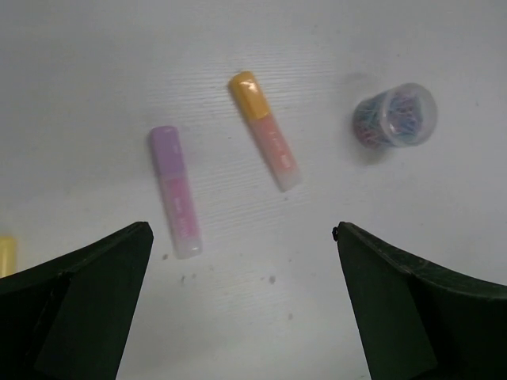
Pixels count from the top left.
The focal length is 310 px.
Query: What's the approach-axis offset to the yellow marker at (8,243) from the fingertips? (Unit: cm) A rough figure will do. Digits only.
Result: 4
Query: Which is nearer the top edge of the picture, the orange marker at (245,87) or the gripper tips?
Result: the orange marker at (245,87)
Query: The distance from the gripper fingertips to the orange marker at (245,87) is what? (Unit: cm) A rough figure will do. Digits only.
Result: 17
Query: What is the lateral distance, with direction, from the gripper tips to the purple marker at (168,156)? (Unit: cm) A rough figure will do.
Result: left by 7
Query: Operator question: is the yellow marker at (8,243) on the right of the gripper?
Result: no
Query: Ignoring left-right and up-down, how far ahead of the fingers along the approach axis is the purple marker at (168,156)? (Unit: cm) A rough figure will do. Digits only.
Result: 11
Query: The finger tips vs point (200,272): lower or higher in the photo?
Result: higher
